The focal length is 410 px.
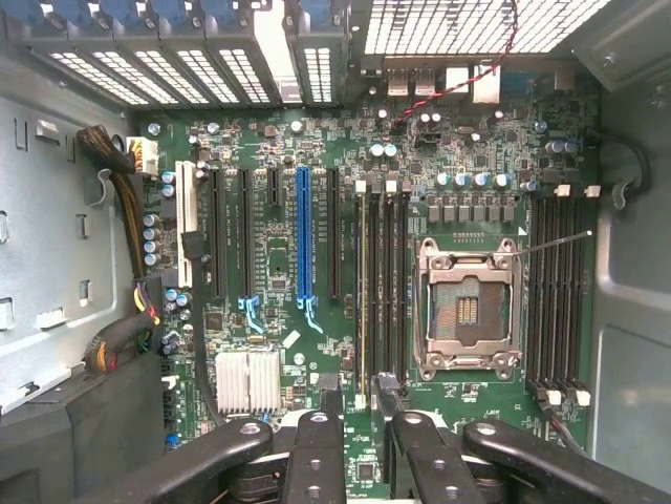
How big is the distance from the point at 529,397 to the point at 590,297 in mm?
85

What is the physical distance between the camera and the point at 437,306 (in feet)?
0.97

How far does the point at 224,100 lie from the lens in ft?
0.89

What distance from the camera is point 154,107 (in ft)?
0.93

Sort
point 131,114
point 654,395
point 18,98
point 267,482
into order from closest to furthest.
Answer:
point 267,482, point 18,98, point 654,395, point 131,114

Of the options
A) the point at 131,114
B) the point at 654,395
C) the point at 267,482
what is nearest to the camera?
the point at 267,482

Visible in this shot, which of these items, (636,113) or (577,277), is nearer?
(636,113)

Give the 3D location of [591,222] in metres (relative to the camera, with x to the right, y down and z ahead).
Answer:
(0.185, -0.025, 0.293)

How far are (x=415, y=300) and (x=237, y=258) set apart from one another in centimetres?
13.2

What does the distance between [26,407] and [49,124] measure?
13.8 cm

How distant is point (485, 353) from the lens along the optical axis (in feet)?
0.97

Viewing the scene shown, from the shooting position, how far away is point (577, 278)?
29.3 cm

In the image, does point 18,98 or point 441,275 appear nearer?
point 18,98

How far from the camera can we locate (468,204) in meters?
0.29

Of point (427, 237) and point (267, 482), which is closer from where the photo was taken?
point (267, 482)

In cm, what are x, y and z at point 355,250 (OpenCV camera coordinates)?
(1.5, -0.5, 29.5)

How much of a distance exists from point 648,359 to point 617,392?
40 mm

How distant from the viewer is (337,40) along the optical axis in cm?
18.5

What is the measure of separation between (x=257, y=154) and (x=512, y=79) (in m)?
0.18

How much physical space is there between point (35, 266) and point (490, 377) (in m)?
0.29

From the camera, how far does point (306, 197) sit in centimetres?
28.8

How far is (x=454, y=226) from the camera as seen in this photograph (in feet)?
0.96

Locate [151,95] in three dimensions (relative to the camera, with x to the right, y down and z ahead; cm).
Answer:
(-11.5, -10.2, 25.8)
